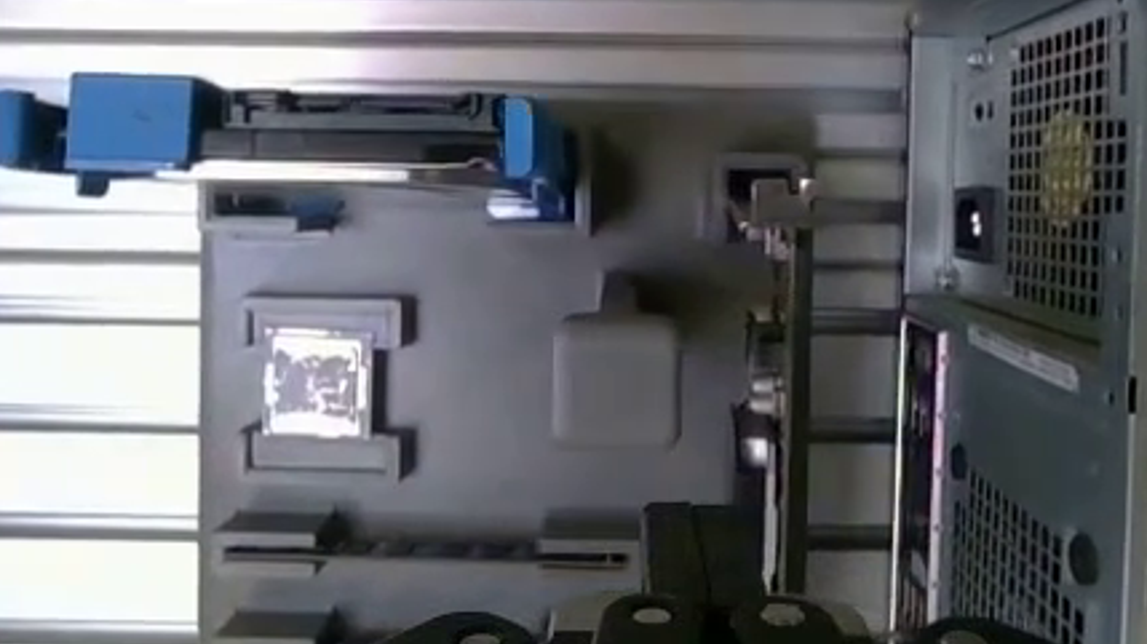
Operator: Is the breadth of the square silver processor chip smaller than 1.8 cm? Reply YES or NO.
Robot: NO.
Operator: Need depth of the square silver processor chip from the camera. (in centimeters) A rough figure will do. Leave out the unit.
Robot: 36
